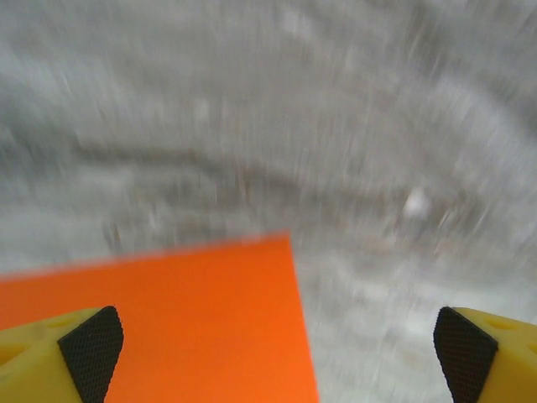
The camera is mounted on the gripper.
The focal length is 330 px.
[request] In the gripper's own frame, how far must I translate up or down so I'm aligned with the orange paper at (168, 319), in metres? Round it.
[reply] The up/down offset of the orange paper at (168, 319) from the tool axis, in the gripper's frame, is 0.08 m down.
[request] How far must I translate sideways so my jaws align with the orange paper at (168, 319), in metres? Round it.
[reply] The off-center distance of the orange paper at (168, 319) from the gripper centerline is 0.07 m left.
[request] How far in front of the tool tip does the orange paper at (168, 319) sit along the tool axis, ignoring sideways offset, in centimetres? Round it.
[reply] The forward distance from the fingertips along the tool axis to the orange paper at (168, 319) is 8 cm.
